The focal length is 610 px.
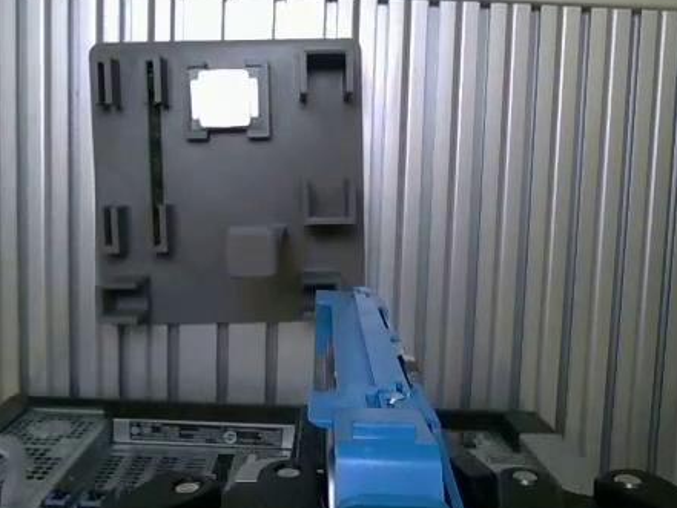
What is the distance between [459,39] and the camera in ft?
1.60

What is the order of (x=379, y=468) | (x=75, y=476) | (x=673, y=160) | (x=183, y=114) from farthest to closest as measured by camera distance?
(x=673, y=160)
(x=183, y=114)
(x=75, y=476)
(x=379, y=468)

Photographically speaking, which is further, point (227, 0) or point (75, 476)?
point (227, 0)

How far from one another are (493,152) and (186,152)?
24.1cm

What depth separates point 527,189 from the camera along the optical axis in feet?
1.61

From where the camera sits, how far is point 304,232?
0.47 metres

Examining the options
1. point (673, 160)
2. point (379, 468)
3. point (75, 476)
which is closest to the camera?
point (379, 468)

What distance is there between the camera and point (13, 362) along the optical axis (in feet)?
1.53

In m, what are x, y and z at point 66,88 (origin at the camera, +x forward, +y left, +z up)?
(0.459, 0.210, 0.128)

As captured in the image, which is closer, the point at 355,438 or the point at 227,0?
the point at 355,438

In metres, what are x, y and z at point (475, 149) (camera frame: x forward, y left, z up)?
(0.489, -0.109, 0.084)

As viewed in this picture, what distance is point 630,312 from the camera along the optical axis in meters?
0.50

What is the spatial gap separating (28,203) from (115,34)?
0.485 feet

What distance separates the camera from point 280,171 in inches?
18.31

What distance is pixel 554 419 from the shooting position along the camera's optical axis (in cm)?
50.0

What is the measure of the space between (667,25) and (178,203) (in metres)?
0.41

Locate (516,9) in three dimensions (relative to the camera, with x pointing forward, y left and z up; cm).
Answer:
(48.5, -14.2, 19.5)

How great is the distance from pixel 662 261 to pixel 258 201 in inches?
12.95

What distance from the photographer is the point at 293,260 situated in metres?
0.47

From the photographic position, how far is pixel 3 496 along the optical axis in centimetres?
33.3

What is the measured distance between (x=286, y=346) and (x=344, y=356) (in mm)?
315

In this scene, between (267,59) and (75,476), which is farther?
(267,59)

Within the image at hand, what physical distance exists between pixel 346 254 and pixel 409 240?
0.173ft
